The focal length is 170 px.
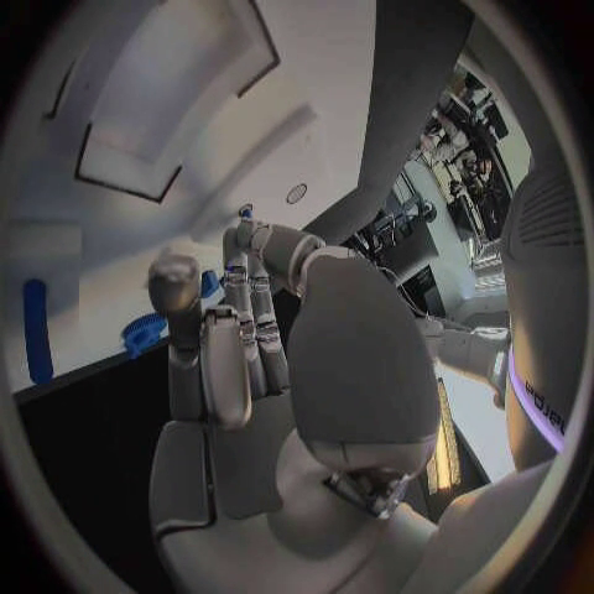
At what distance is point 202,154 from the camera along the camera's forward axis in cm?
6.5

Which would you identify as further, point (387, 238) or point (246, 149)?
point (387, 238)

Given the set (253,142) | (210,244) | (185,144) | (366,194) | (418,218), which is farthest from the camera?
(418,218)

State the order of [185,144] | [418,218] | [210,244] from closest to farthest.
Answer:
1. [185,144]
2. [210,244]
3. [418,218]

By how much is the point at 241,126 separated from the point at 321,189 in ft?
0.39

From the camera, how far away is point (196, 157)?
0.07 meters

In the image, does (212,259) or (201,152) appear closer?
(201,152)

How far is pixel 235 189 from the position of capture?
0.10m

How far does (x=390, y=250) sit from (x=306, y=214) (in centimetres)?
137.7

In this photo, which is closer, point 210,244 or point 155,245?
point 155,245

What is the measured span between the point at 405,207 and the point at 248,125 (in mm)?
1406

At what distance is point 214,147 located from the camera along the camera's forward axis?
67 millimetres

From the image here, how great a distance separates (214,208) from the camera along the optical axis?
0.10m

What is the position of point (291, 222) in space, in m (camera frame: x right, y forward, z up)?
(-0.001, 0.195, 0.072)

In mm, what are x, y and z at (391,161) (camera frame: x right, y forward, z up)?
(156, 203, 171)

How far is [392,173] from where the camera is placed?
0.827 feet

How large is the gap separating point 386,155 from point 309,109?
171mm

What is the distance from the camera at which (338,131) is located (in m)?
0.10

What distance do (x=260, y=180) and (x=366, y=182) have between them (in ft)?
0.68

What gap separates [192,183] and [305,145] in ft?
0.25

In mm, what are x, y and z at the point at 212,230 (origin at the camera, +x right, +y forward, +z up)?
(-64, 120, 42)

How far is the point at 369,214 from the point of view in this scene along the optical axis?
0.44 m

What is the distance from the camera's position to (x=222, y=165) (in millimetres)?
79
